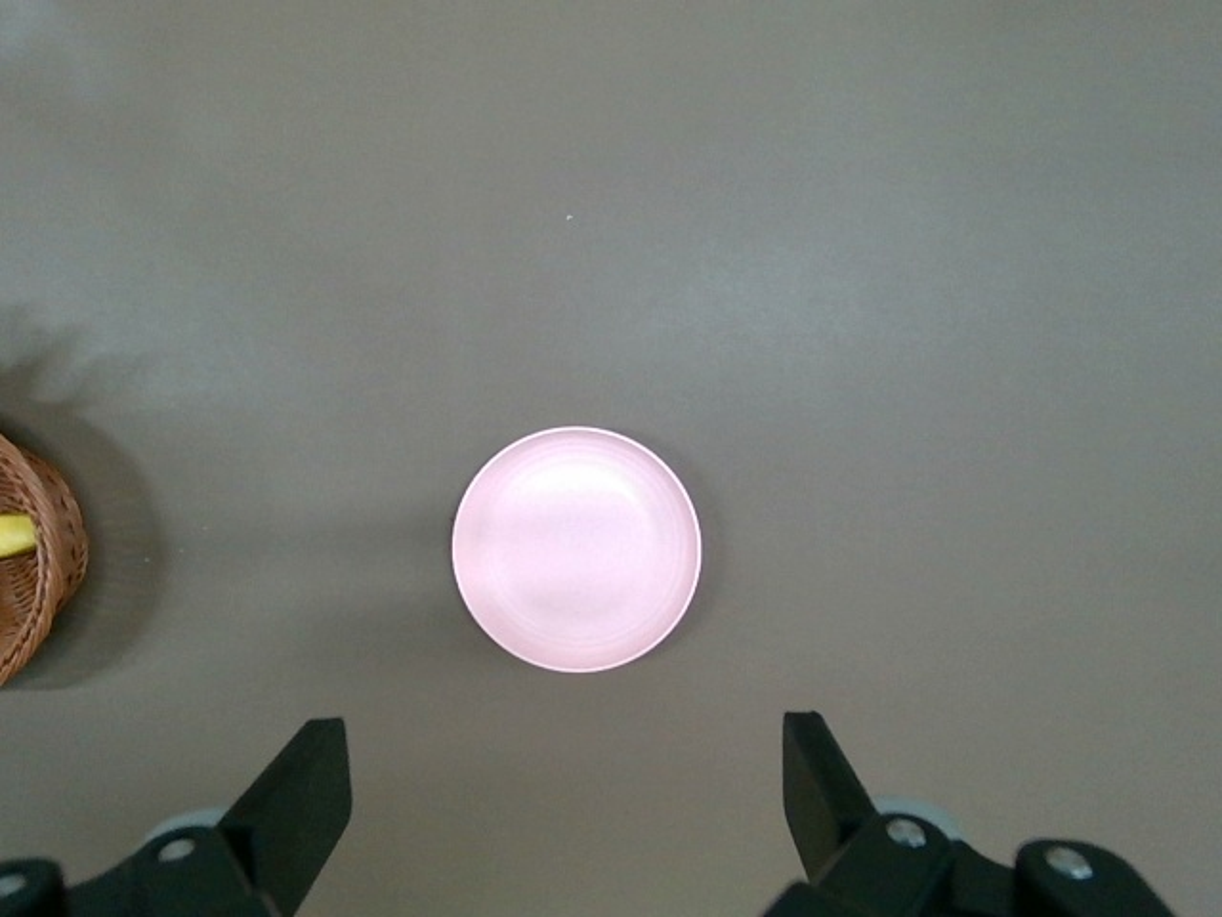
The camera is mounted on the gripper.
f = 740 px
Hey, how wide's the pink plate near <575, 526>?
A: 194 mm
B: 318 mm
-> A
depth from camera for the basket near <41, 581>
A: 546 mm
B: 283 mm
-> A
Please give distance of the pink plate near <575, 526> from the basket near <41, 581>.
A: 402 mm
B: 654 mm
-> A
